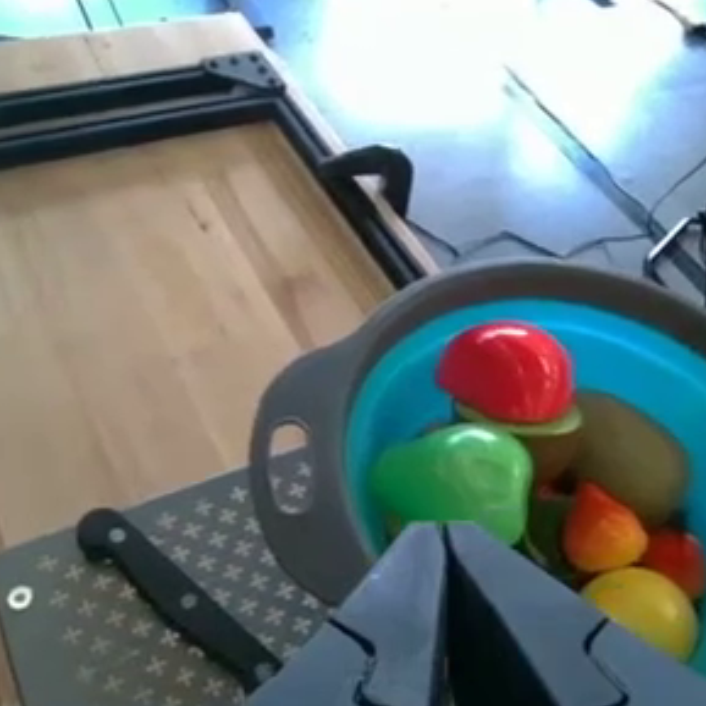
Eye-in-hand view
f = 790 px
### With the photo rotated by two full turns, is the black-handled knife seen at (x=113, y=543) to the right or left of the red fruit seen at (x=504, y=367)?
left

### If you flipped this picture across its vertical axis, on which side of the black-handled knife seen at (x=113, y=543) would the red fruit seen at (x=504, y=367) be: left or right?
left

